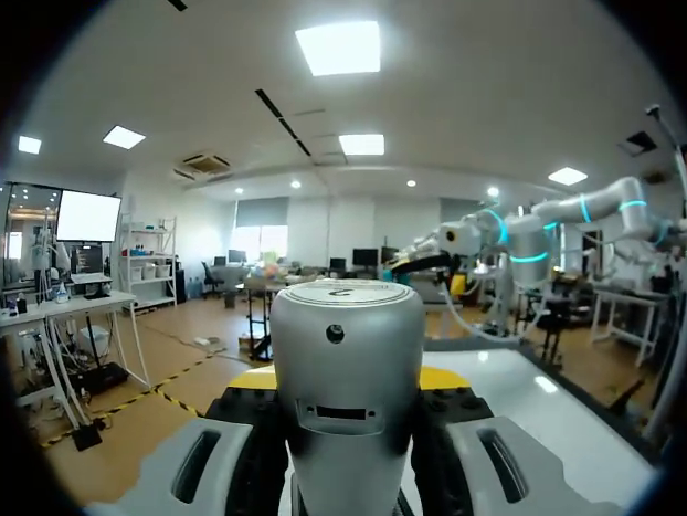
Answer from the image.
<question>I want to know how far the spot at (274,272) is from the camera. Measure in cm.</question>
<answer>About 217.6 cm</answer>
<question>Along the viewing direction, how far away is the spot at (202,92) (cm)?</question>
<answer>About 157.5 cm</answer>
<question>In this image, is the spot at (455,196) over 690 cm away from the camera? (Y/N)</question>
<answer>N</answer>
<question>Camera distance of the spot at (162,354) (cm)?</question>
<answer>About 174.9 cm</answer>
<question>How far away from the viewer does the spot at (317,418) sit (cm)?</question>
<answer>About 6.5 cm</answer>
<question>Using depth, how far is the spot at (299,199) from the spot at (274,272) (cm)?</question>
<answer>About 332.3 cm</answer>
